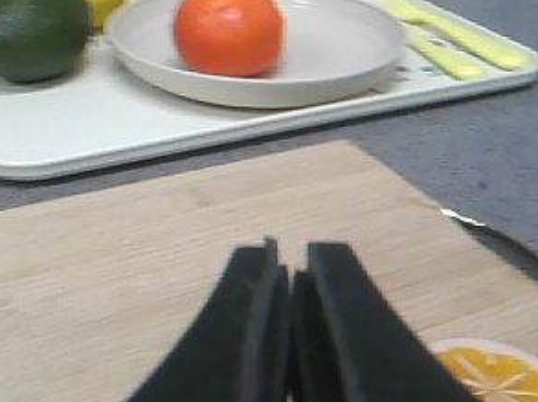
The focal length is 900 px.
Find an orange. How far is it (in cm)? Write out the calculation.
Location: (228, 24)
Opposite edges: (173, 23), (283, 34)
Size in pixels = √((283 − 173)² + (34 − 23)²) = 111 px
Actual size ≈ 6.8 cm
Distance from the camera = focal length × actual size / size in pixels = 900 × 6.8 / 111 = 55.1 cm
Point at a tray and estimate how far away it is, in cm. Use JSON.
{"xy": [94, 120], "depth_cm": 51.6}
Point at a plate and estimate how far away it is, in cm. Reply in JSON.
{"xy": [344, 43], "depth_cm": 64.0}
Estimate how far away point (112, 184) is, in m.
0.455
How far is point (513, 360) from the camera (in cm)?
31.2
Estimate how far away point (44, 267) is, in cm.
35.8
